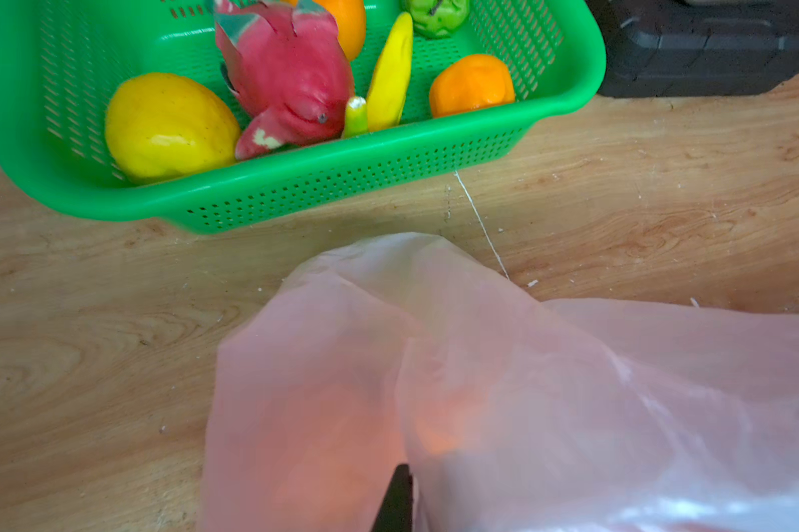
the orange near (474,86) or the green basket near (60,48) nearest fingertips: the orange
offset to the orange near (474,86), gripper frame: right 42 mm; up 102 mm; forward 232 mm
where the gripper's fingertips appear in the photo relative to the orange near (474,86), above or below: below
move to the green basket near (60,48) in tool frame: left 230 mm; up 120 mm; forward 199 mm
